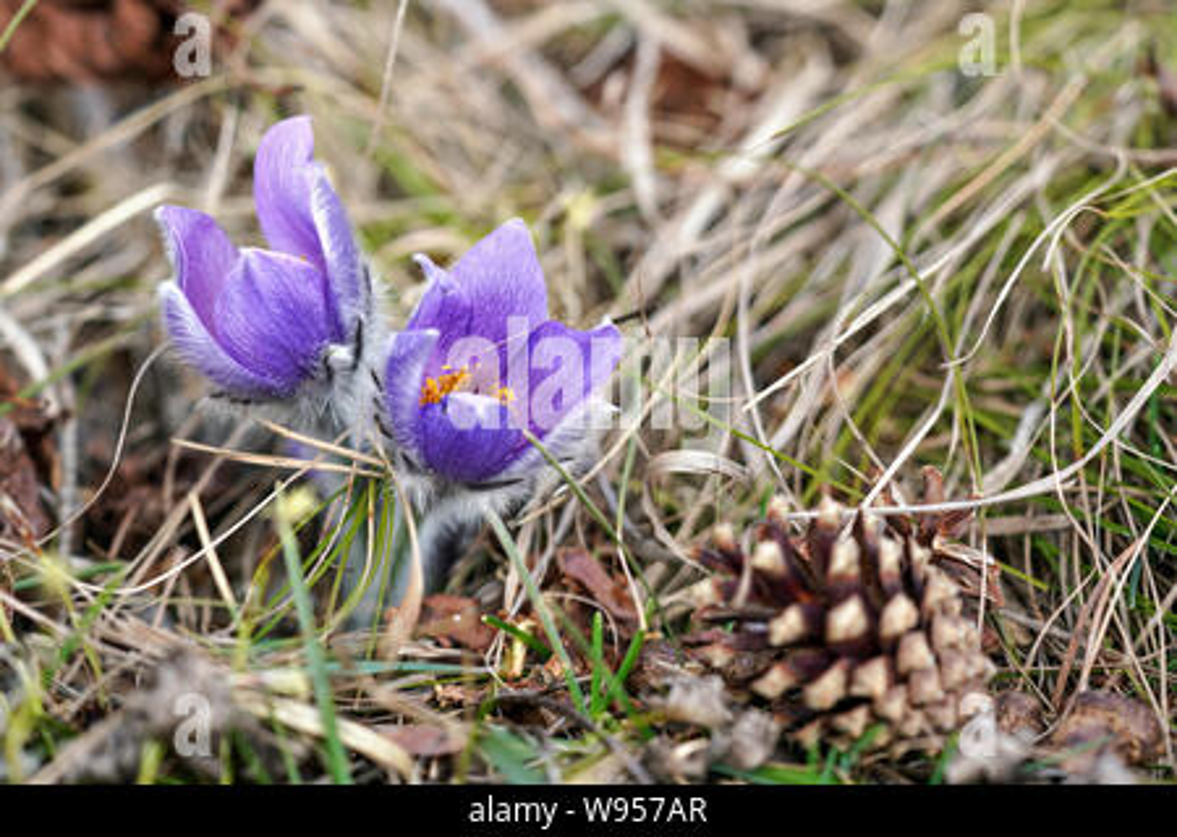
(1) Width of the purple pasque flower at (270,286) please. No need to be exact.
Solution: It's about 4 centimeters across.
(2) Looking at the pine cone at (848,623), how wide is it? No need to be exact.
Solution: 5 centimeters, roughly.
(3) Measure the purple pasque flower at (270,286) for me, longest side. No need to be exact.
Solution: Probably 5 centimeters.
